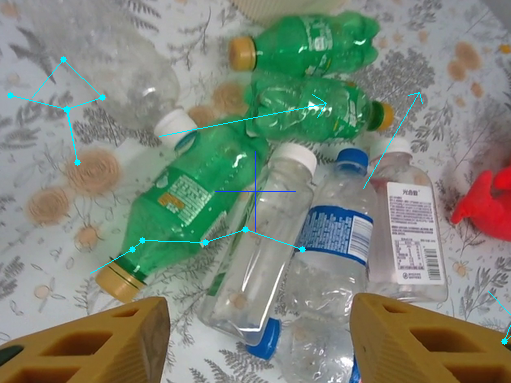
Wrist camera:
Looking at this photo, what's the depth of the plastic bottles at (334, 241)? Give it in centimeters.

approx. 25.4 cm

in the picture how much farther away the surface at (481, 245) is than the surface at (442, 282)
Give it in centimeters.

approx. 8.0 cm

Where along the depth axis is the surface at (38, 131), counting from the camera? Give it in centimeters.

approx. 26.1 cm

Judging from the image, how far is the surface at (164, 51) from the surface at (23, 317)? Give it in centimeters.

approx. 25.8 cm

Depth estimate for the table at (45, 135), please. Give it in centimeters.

approx. 26.2 cm

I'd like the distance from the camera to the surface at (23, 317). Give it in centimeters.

approx. 22.5 cm

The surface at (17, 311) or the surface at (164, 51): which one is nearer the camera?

the surface at (17, 311)

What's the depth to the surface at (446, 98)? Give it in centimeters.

approx. 41.8 cm

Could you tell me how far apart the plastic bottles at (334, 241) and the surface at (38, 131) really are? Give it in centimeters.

approx. 25.8 cm

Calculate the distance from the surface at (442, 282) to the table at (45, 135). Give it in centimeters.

approx. 36.5 cm

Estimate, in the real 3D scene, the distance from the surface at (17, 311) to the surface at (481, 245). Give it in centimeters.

approx. 45.3 cm

